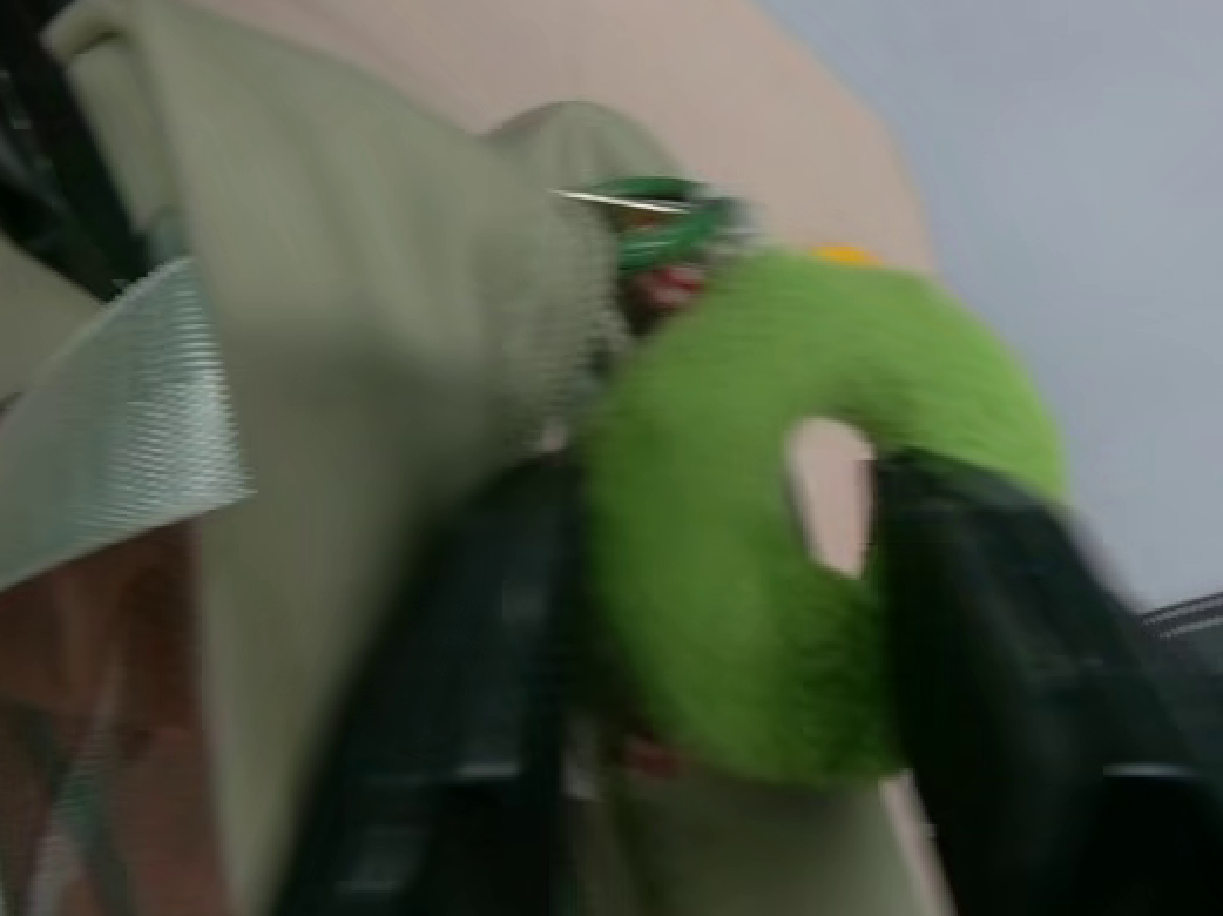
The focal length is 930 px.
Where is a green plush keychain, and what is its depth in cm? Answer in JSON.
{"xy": [749, 644], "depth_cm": 8.9}
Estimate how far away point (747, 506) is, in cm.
9.1
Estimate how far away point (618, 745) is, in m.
0.094
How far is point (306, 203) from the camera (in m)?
0.089
